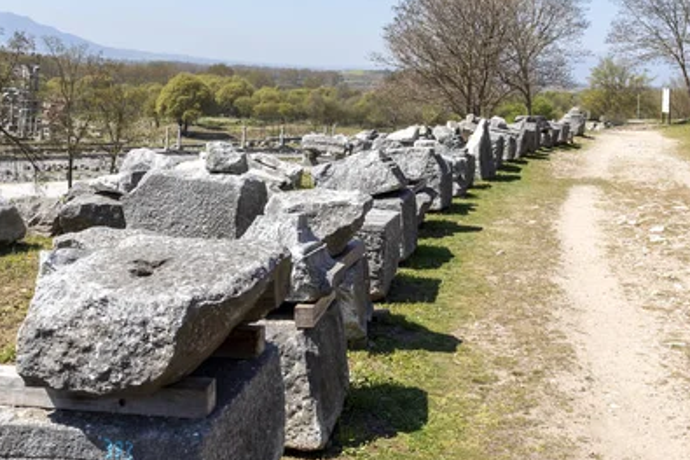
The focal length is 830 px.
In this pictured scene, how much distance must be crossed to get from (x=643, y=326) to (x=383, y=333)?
2.58m

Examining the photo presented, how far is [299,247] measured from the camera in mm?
5295

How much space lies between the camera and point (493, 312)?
8358mm

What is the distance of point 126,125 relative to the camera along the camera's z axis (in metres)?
30.4

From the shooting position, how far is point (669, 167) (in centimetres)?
1997

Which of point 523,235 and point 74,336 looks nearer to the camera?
point 74,336

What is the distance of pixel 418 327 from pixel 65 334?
16.7ft

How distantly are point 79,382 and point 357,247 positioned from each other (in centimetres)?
394

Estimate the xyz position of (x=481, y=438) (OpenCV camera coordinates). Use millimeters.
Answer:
(899, 1370, 5416)

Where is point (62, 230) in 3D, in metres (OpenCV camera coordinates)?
(-3.80, 0.00, 11.28)

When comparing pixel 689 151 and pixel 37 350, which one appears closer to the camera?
pixel 37 350

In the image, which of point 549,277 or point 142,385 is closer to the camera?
point 142,385

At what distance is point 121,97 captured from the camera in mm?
30765

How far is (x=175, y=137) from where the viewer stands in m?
46.2

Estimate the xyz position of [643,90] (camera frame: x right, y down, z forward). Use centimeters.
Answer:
(1879, -879, 5174)

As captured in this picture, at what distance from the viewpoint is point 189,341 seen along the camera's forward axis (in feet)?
9.46

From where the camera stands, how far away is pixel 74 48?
102 feet

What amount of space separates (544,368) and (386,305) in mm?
2022

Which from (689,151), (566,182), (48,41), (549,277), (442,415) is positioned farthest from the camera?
(48,41)

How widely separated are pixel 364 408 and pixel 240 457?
2405 mm

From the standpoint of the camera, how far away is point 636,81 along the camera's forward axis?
51048 millimetres

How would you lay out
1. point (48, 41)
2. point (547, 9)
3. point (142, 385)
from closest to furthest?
1. point (142, 385)
2. point (48, 41)
3. point (547, 9)

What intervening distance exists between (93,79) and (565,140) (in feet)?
55.4
